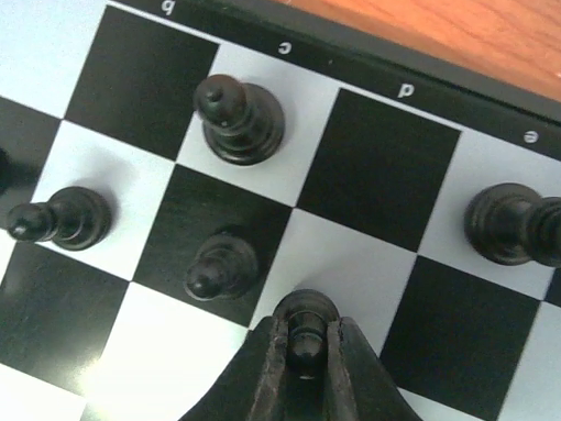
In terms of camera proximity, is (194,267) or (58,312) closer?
(194,267)

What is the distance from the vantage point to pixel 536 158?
0.324 ft

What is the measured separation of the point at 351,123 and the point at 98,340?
0.270 ft

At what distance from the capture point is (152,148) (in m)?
0.108

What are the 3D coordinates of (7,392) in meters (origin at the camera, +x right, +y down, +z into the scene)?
(-0.068, 0.046, 0.114)

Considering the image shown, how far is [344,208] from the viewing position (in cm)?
10.4

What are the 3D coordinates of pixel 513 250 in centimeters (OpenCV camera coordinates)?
(5.0, 0.9, 9.0)

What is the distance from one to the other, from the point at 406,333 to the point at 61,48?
0.367 feet

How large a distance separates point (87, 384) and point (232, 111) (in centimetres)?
8.1

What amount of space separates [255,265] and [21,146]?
0.067m

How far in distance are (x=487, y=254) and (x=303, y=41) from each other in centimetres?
6.7

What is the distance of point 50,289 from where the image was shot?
4.41 inches

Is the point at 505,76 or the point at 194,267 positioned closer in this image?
the point at 194,267

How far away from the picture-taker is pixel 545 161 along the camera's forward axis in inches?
3.88

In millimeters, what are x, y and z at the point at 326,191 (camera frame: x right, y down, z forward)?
(11, -5, 104)

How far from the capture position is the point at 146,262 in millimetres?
109

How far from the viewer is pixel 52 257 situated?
0.112 m

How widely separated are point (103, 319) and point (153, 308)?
13 mm

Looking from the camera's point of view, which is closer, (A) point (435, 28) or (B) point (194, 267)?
(B) point (194, 267)

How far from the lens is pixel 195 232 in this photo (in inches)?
4.24

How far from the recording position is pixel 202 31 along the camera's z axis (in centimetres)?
10.6
